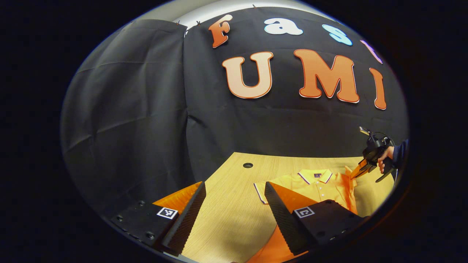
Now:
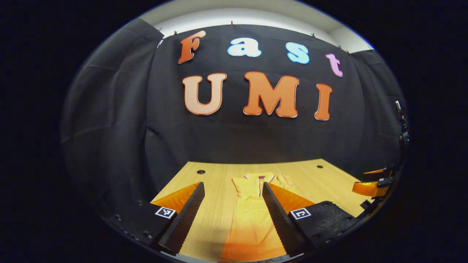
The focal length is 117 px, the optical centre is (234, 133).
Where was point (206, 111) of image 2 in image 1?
[254, 94]
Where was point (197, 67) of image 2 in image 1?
[235, 48]
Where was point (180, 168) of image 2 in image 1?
[224, 160]
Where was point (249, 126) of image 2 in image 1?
[306, 112]
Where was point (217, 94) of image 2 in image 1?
[265, 74]
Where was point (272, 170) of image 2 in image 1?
[330, 167]
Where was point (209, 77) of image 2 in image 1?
[252, 57]
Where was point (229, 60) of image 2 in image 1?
[270, 38]
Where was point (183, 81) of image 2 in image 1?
[223, 64]
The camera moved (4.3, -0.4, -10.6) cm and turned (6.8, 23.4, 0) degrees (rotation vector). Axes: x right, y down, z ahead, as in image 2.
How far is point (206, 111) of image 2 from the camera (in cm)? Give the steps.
Same point in image 1: (254, 94)
Lens distortion: too large to triangulate
Estimated depth ≈ 73.5 cm
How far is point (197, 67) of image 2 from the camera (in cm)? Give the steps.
Same point in image 1: (235, 48)
Lens distortion: too large to triangulate
Estimated depth ≈ 65.8 cm
